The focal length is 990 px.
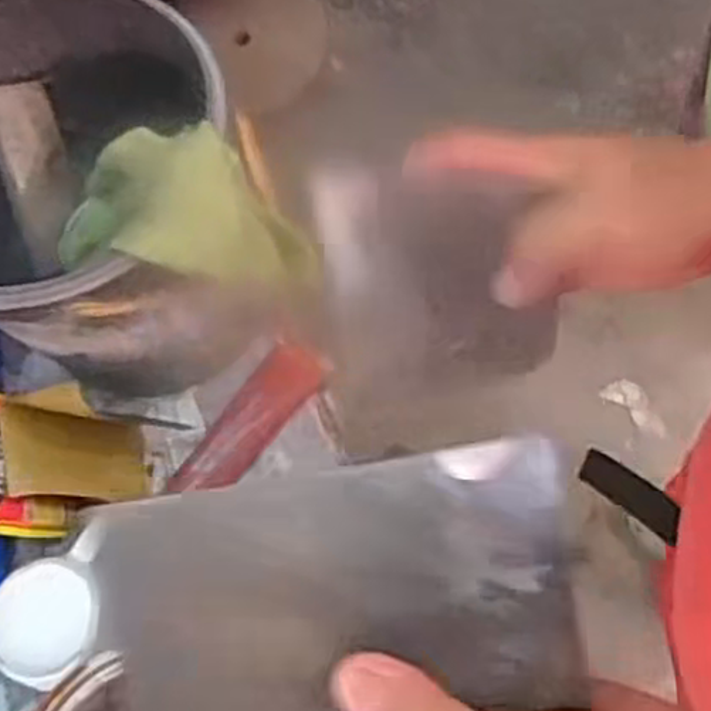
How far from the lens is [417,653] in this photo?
30.4 centimetres

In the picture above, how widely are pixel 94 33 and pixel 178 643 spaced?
1.652 ft

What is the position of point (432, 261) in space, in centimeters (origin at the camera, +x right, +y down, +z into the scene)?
(3.1, -3.8, 39.5)

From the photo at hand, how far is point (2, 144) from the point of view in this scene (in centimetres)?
70.0

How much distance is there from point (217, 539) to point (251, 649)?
0.033 m

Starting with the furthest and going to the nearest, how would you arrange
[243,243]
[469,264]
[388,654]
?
[243,243]
[469,264]
[388,654]

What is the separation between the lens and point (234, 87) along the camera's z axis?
1689mm

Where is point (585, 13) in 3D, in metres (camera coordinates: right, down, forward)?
(0.411, -0.611, 1.686)

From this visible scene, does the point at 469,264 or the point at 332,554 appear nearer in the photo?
the point at 332,554

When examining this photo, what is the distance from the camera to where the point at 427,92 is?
166.2 centimetres

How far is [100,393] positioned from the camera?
786 mm

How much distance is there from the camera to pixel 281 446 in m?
0.769

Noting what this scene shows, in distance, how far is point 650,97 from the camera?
5.393 feet

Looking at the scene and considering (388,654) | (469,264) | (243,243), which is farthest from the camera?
(243,243)

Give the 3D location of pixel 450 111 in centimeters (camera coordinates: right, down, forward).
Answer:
(16.4, -41.9, 165.0)

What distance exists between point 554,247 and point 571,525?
1128 millimetres

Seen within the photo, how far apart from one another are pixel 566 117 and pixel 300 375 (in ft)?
3.424

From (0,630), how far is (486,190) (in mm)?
461

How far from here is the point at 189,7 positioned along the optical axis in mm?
1635

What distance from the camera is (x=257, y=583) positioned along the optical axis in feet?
0.991

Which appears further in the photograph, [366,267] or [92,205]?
[92,205]

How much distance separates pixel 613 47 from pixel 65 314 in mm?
1346

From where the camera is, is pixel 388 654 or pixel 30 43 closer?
pixel 388 654
